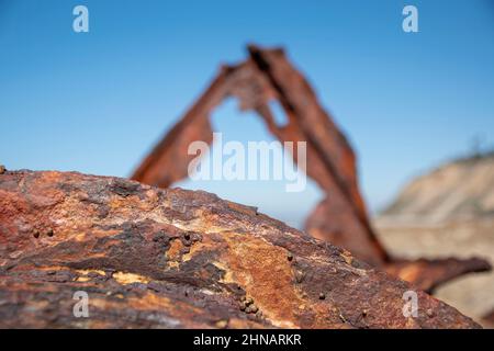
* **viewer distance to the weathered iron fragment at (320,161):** 2.4 meters.
